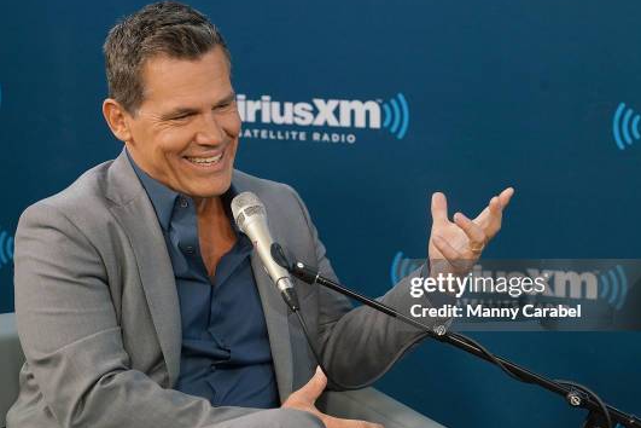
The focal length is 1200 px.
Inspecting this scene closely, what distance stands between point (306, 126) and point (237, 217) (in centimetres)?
147

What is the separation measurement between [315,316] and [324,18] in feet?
3.70

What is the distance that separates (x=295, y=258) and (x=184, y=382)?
1.42 feet

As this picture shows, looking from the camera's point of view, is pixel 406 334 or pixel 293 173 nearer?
pixel 406 334

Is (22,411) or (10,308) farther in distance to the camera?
(10,308)

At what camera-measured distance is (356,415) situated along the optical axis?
2.95 m

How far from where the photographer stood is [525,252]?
3.72m

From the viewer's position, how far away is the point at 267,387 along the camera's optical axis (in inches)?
114

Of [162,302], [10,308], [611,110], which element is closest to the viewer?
[162,302]

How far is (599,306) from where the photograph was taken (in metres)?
3.62

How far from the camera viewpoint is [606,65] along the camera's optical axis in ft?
11.6

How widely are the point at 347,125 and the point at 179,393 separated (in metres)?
1.41

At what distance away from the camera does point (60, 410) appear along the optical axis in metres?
2.60

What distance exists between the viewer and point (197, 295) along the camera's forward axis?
285 cm

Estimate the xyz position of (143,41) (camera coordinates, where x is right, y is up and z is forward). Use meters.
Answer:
(-0.40, 0.39, 2.74)

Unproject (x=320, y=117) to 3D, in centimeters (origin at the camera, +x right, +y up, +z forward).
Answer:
(0, 30, 382)

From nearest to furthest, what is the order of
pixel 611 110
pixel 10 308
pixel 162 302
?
pixel 162 302 → pixel 611 110 → pixel 10 308

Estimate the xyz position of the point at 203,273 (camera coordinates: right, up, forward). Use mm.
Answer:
(-279, -142, 2868)

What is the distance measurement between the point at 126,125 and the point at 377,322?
772 millimetres

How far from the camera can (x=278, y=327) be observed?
291cm

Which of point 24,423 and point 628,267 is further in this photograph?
point 628,267

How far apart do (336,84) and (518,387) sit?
1132 mm

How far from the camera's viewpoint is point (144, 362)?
273 centimetres
